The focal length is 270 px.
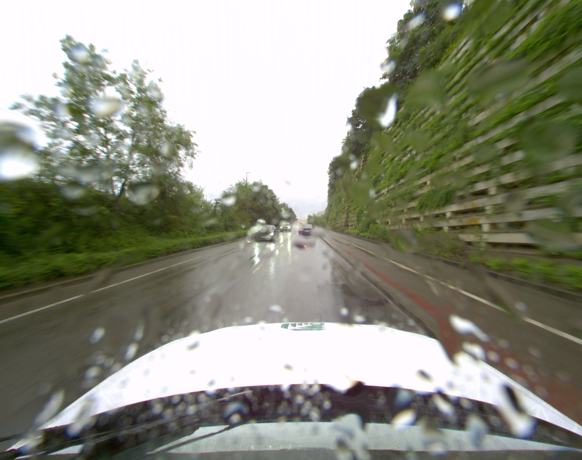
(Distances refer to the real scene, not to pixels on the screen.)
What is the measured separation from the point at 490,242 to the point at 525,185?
2.01m

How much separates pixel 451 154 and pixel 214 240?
1493cm

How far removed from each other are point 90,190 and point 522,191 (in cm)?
1311

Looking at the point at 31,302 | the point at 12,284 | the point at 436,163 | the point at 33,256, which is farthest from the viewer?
the point at 436,163

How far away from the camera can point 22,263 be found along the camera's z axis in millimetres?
6936

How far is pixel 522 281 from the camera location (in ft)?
17.3

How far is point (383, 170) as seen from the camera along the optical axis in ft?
71.7

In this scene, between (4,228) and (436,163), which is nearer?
(4,228)

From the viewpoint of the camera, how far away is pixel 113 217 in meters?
12.3

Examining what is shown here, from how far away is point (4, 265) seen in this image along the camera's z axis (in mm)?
6566

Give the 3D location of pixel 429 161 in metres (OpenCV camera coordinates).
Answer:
(6.84, -3.35, 12.92)

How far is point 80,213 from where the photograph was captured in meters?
9.37

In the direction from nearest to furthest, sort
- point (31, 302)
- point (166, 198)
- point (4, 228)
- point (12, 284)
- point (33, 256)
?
point (31, 302) → point (12, 284) → point (4, 228) → point (33, 256) → point (166, 198)

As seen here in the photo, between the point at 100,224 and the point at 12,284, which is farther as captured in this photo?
the point at 100,224

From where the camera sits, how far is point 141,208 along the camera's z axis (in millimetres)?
15077

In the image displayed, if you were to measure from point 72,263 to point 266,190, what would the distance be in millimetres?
36824

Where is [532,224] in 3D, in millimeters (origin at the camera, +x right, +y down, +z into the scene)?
(6468, -160, 6960)

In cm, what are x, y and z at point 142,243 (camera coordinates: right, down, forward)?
(-648, 57, 1198)

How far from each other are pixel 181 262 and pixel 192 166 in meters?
9.00

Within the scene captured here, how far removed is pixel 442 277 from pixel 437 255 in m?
3.31

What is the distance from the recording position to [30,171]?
7.70 metres

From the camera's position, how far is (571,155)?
5.81m

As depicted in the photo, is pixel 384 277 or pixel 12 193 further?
pixel 12 193
